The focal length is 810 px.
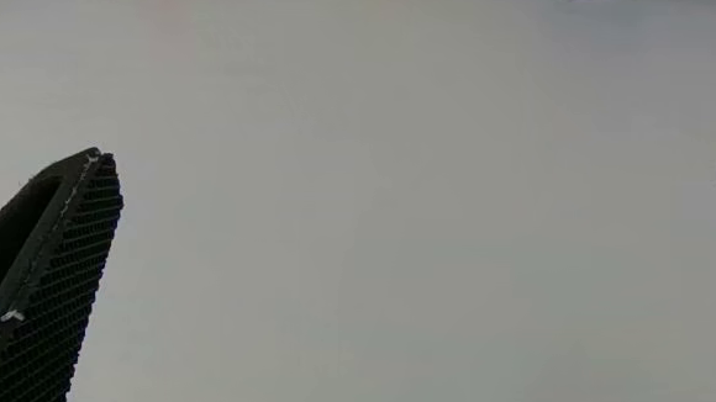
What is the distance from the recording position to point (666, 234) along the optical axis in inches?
12.67

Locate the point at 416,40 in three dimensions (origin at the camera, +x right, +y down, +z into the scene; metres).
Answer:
(0.034, -0.092, 0.462)

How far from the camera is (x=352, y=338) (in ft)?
0.93

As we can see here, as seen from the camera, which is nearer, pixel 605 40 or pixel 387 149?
pixel 387 149

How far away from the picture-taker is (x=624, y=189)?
13.62 inches

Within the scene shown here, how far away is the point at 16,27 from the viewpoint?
0.49 metres

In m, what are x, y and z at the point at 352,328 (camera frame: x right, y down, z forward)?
(-0.002, 0.046, 0.289)

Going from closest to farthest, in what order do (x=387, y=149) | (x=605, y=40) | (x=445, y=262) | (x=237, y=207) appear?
(x=445, y=262), (x=237, y=207), (x=387, y=149), (x=605, y=40)

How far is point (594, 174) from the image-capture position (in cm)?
35.6

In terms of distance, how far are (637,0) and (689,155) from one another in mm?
168

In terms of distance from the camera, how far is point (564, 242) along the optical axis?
0.32 metres

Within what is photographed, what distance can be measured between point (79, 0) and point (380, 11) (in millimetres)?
198

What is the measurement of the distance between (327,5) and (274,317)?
265mm

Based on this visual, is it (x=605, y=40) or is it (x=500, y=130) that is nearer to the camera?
(x=500, y=130)

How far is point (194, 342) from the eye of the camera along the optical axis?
0.29 m

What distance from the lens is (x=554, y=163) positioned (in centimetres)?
36.4

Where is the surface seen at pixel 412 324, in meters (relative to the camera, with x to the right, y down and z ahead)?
(0.020, 0.045, 0.289)

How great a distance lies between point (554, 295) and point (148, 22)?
12.39 inches

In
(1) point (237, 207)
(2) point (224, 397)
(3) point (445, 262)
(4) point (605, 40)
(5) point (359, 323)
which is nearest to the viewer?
(2) point (224, 397)

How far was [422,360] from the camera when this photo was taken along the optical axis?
0.28 m

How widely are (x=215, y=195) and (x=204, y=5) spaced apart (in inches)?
7.90

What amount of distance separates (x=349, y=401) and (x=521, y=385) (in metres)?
0.06

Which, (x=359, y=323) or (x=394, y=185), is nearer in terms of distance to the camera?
(x=359, y=323)
